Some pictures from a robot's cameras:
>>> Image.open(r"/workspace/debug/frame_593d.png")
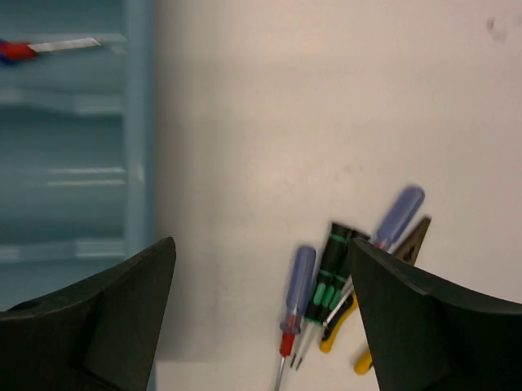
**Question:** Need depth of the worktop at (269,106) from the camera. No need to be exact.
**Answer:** 314 mm.

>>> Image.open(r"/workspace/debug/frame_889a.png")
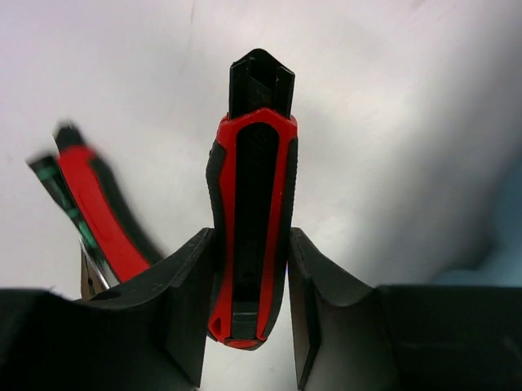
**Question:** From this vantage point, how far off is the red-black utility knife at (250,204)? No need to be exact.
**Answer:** 120 mm.

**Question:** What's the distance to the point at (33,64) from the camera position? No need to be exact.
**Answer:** 222 mm.

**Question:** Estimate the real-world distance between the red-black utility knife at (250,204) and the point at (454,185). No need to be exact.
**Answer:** 177 mm.

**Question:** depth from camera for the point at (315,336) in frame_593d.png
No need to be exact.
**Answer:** 307 mm.

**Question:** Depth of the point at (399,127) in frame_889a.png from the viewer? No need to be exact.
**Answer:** 217 mm.

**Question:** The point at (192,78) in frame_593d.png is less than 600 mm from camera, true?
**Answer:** Yep.

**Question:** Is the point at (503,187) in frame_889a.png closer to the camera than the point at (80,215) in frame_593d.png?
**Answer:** Yep.

